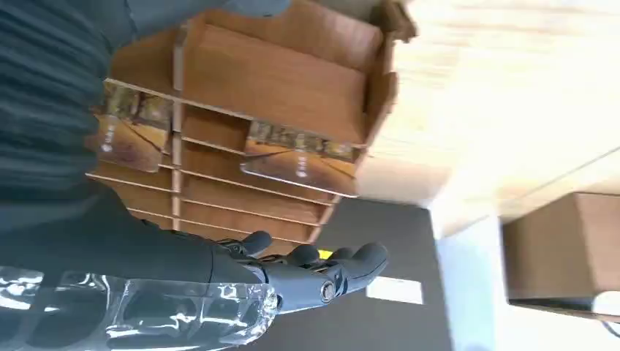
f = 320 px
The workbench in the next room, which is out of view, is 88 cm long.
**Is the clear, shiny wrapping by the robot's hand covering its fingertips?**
No, it's around the wrist area

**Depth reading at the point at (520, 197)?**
41.4 centimetres

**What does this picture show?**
A dark robotic hand and arm reach across the view near a brown wooden rack, with a pale wood-grain surface and a brown box to the right.

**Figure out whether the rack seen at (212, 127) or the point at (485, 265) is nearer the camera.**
the rack seen at (212, 127)

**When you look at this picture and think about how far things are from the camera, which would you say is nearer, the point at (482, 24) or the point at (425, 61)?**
the point at (482, 24)

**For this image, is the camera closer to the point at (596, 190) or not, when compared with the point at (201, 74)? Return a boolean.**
false

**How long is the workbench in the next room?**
The workbench in the next room is 88 cm long.

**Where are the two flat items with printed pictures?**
In the wooden rack

